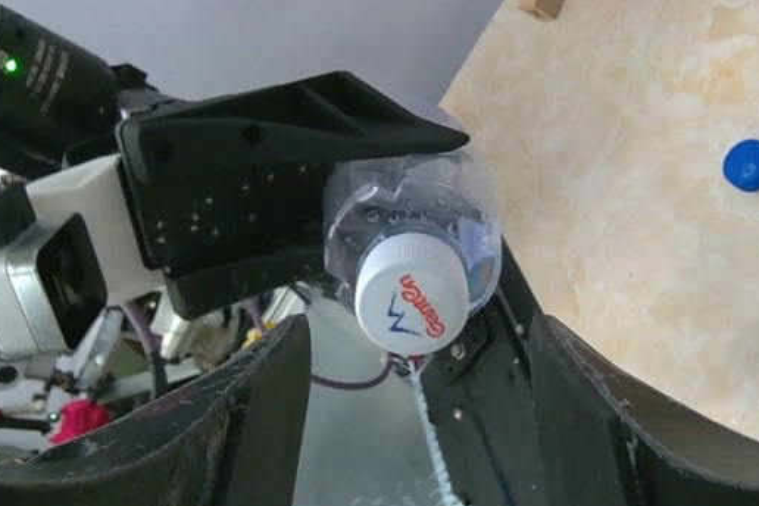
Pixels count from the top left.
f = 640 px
Compared with the spot now at the image centre, does the loose dark blue cap seen at (750, 165) slip out of the picture later or earlier when the camera turns left?

Earlier.

If the gripper's shell got scuffed by the loose dark blue cap seen at (750, 165), which side, right or left in the camera's view, would the scuff least likely be on?

Left.

